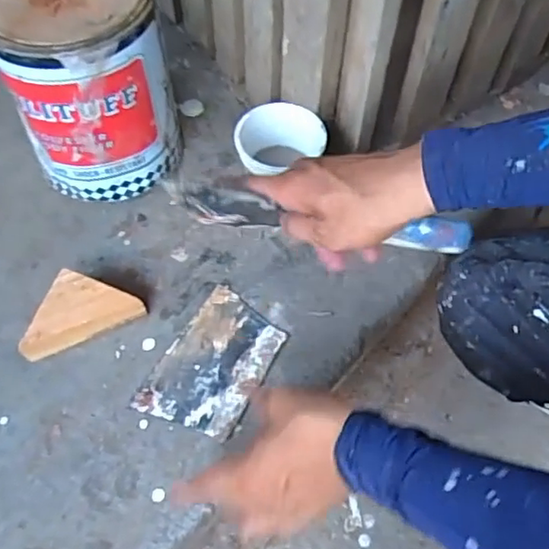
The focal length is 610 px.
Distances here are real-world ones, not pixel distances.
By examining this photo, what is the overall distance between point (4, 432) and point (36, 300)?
13.0 cm

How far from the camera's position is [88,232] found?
66.1cm

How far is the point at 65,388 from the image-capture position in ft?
1.922

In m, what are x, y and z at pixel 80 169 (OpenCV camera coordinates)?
(-0.200, -0.108, 0.622)

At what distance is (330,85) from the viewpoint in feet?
2.003

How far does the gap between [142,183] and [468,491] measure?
0.468 m

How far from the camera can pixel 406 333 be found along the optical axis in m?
0.683

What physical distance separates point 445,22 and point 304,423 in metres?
0.396

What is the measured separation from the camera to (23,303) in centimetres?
61.7

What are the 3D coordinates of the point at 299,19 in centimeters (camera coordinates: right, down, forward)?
(2.4, -24.2, 56.5)

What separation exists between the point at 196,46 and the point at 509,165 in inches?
21.15

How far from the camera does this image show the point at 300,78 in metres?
0.614

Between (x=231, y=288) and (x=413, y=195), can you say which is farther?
(x=231, y=288)

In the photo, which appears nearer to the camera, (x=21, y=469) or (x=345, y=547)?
(x=21, y=469)

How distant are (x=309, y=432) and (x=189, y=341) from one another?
0.709ft

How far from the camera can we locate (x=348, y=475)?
39.7 centimetres

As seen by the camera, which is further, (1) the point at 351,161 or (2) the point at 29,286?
(2) the point at 29,286

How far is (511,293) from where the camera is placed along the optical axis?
1.621ft

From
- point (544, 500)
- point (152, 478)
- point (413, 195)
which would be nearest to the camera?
point (544, 500)

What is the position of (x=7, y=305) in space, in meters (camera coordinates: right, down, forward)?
(-0.269, 0.031, 0.618)

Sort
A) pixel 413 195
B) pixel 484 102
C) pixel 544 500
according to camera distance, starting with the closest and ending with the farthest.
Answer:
1. pixel 544 500
2. pixel 413 195
3. pixel 484 102

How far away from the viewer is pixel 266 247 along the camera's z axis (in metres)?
0.651
